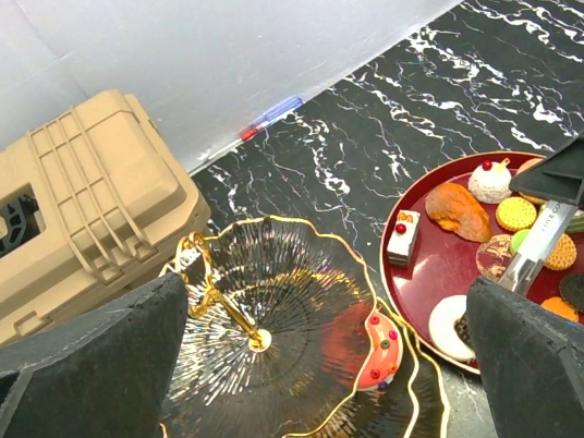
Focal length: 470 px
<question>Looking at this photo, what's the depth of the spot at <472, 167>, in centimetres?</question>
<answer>62.0 cm</answer>
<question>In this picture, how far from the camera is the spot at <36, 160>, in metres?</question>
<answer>0.529 m</answer>
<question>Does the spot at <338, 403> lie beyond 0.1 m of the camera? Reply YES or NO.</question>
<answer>YES</answer>
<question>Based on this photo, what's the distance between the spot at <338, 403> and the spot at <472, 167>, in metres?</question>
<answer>0.452 m</answer>
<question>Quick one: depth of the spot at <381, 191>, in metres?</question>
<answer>0.658 m</answer>
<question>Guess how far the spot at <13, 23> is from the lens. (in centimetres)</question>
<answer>56.0 cm</answer>
